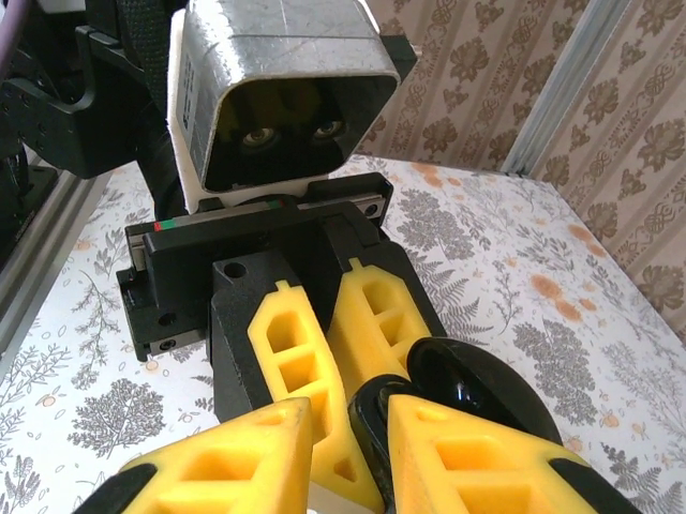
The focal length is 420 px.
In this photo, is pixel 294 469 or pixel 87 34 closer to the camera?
pixel 294 469

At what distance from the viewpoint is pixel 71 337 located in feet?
1.13

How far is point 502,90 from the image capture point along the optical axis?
73.4 centimetres

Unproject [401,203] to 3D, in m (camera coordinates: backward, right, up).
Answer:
(-0.607, 0.080, 0.076)

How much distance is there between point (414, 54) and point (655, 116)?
2.108 ft

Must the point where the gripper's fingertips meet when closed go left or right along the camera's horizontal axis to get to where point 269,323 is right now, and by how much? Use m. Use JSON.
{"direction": "left", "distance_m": 0.022}

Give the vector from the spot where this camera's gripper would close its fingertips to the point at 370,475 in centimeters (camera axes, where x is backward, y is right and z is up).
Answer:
(-1.0, 0.5, -1.9)

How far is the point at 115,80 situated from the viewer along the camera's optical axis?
0.19m

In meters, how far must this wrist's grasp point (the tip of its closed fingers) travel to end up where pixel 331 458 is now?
0.02

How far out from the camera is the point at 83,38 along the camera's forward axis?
0.563ft

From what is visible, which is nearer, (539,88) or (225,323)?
(225,323)

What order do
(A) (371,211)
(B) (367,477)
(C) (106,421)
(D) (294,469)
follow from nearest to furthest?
(D) (294,469) → (B) (367,477) → (A) (371,211) → (C) (106,421)

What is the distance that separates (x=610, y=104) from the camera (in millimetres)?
653

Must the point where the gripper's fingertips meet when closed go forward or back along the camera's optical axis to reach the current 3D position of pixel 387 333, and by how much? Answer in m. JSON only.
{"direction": "forward", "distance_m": 0.034}

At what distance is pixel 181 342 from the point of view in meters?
0.15

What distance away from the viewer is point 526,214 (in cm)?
66.3

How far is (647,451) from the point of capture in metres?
0.39

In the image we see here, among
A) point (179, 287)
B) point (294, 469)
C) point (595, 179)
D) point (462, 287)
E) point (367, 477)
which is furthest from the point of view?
point (595, 179)

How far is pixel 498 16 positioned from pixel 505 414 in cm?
71.8

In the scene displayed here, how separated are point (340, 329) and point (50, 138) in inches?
6.77

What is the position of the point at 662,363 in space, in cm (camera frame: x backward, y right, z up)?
(-47.8, 36.6, -12.4)

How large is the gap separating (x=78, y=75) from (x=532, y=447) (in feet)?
0.76

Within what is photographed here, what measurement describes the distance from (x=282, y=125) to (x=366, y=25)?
0.095ft

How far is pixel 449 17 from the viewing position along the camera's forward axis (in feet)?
2.10

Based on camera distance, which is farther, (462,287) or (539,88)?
(539,88)

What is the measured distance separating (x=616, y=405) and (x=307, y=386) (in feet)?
1.43

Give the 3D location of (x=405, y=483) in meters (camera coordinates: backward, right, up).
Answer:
(-0.075, 0.011, -0.041)
